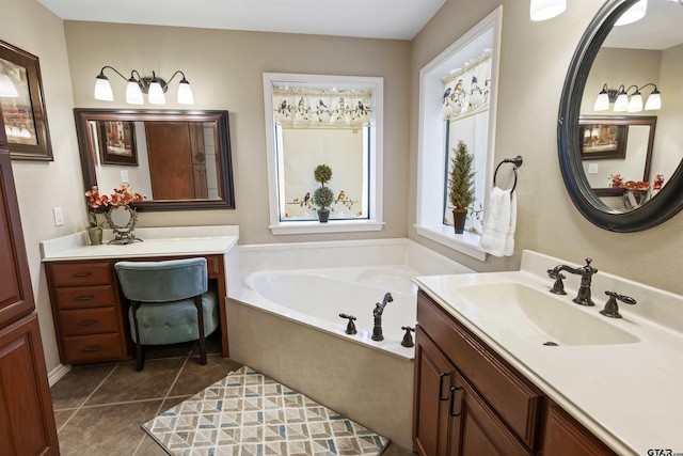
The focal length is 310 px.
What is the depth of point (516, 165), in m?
1.582
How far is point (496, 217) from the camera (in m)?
1.574
